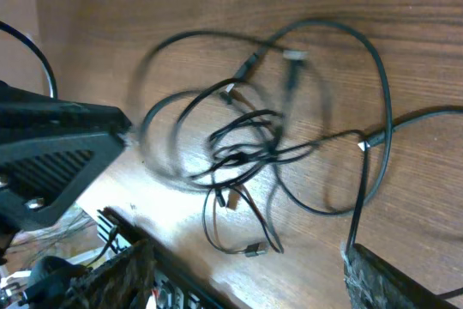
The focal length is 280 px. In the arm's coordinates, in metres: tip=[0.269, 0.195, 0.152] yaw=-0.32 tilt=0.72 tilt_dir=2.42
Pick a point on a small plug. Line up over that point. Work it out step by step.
Small plug: pixel (257, 249)
Where the gripper would land: (383, 171)
Error right in the picture ≈ -0.127 m
Error up in the picture ≈ -0.110 m
Picture right, in the arm's axes = (cos(yaw), sin(yaw)) = (cos(-0.32), sin(-0.32)) = (0.949, -0.315)
Picture up, in the arm's axes = (-sin(yaw), cos(yaw)) = (0.315, 0.949)
Move = error right * picture right + error up * picture up = -0.127 * (0.949, -0.315) + (-0.110) * (0.315, 0.949) = (-0.155, -0.064) m
Goal = tip + move = (0.269, 0.195) + (-0.155, -0.064) = (0.114, 0.131) m
Length of the move = sqrt((-0.155)^2 + (-0.064)^2) = 0.168 m
Lined up to begin with (within 0.02 m)? 0.168 >= 0.02, so no
